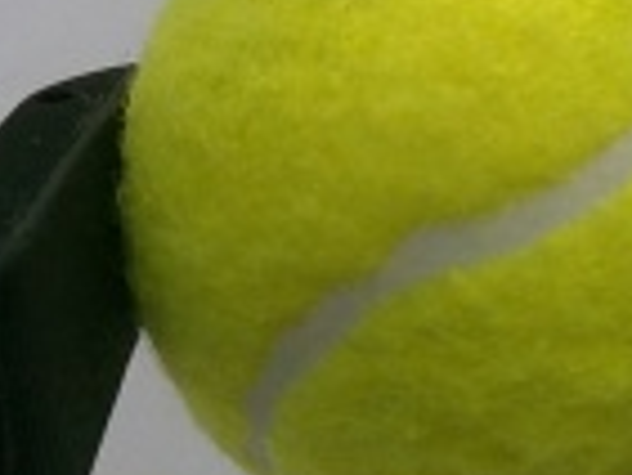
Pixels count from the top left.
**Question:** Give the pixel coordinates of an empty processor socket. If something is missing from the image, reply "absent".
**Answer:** absent

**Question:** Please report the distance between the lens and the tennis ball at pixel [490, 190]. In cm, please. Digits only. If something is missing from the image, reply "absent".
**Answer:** 7.2

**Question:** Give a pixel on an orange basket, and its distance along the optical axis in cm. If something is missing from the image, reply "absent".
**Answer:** absent

